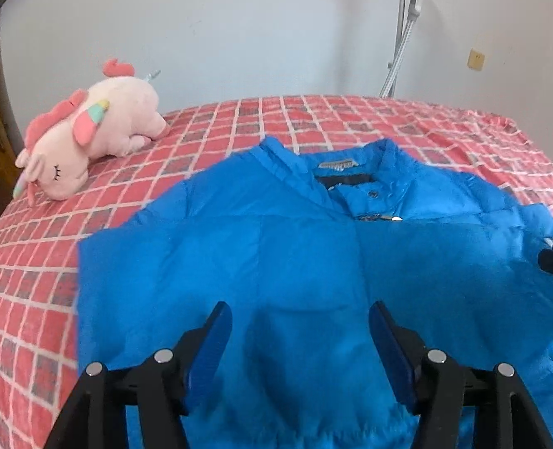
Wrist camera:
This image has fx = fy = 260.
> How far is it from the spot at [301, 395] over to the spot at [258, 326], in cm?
about 4.5 centimetres
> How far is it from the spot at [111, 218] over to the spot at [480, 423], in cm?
about 35.9 centimetres
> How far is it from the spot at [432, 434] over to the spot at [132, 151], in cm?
about 50.7 centimetres
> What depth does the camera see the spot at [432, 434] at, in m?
about 0.035 metres
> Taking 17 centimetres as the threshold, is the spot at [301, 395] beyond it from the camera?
no
